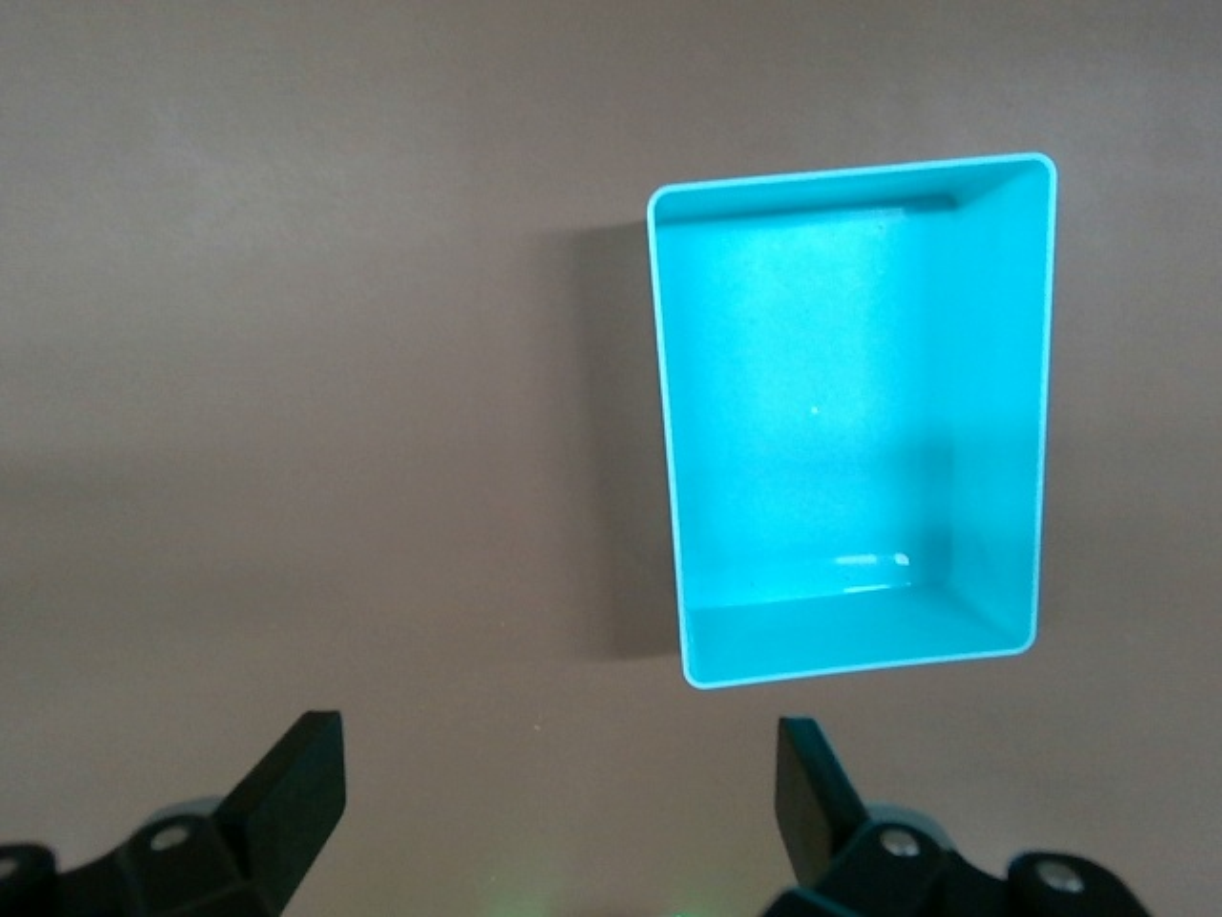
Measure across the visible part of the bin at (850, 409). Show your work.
Actual size ~ 25.7 cm
Opposite edges: (665, 437), (1046, 407)
Size in the image = sqrt((1046 - 665)**2 + (437 - 407)**2) = 382 px
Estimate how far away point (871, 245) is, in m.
0.532
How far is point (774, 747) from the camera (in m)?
0.624
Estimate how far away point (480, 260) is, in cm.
52.3
